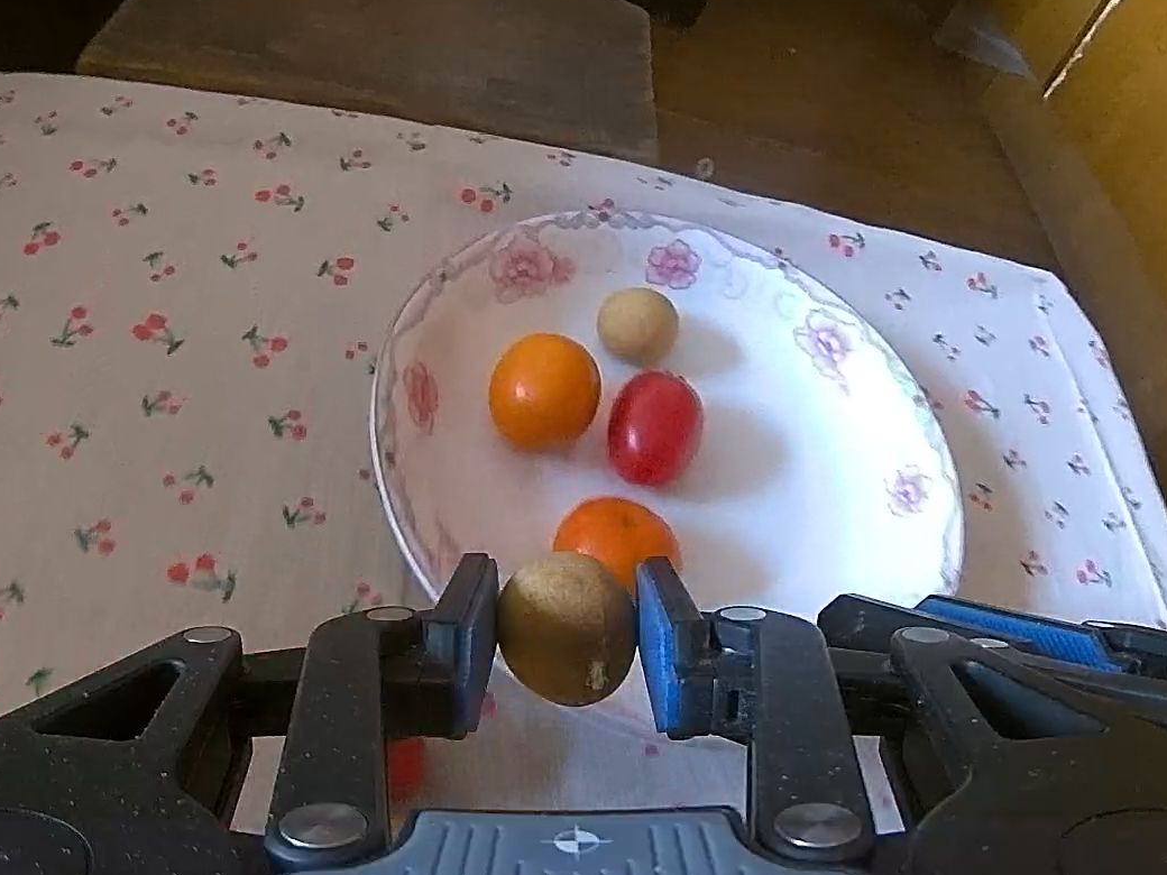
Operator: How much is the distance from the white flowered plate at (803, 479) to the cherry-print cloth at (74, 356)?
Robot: approximately 242 mm
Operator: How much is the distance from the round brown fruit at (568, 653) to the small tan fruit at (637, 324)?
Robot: approximately 150 mm
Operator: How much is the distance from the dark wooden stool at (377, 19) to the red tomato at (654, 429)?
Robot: approximately 264 mm
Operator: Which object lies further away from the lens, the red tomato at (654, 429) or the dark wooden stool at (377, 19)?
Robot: the dark wooden stool
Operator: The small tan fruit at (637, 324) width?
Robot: approximately 27 mm
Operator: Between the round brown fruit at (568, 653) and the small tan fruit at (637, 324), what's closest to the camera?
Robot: the round brown fruit
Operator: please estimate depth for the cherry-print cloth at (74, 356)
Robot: approximately 232 mm
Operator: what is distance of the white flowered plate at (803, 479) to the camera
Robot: approximately 274 mm
